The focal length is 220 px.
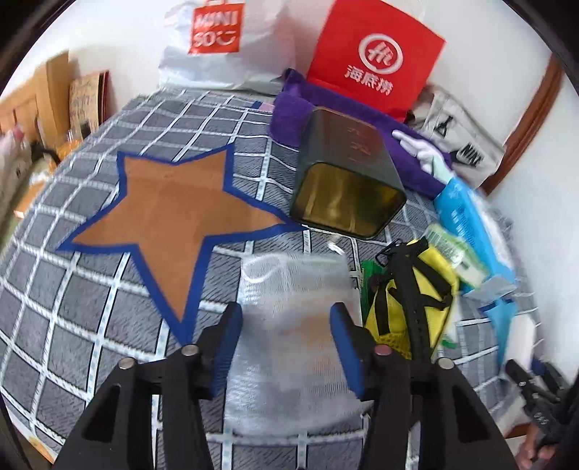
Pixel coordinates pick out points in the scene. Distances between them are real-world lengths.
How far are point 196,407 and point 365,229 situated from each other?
175 millimetres

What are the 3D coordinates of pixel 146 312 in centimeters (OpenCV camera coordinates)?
(-8.4, 3.7, 11.1)

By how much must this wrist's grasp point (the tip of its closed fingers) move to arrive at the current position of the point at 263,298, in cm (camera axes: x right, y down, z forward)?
(-1.4, -0.5, 0.5)

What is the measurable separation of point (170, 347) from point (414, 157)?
18.29 inches

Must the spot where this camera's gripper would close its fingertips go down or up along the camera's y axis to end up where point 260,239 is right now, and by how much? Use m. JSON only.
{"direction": "up", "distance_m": 0.043}

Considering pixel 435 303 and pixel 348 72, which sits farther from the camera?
pixel 348 72

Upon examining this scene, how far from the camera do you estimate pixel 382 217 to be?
0.167m

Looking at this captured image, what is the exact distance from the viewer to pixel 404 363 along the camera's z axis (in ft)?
0.214

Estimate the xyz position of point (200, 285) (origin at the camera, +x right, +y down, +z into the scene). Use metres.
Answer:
(-0.054, 0.021, 0.131)

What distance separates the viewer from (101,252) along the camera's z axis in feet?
0.387

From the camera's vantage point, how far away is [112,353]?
3.56 inches

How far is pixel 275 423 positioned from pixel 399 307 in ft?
0.345

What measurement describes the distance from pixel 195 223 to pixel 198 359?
0.350 feet

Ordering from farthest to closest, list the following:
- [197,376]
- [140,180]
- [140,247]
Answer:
[140,180]
[140,247]
[197,376]

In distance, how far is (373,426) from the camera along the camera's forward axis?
43 mm

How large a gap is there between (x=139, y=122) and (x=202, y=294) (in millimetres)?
248

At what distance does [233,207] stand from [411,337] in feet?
0.515

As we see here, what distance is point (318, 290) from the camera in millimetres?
146

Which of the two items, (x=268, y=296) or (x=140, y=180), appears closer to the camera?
(x=268, y=296)

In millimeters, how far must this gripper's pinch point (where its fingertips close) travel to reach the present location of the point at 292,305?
8

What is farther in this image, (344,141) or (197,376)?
(344,141)

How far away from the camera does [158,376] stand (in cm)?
6.3

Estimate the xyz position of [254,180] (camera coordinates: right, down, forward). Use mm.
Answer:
(-28, -63, 191)

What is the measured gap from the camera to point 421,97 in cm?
35.3

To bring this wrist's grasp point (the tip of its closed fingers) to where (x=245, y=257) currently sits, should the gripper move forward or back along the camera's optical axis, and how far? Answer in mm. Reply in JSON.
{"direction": "forward", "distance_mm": 19}

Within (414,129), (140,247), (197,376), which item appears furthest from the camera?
(414,129)

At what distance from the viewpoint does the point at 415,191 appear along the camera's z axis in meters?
0.273
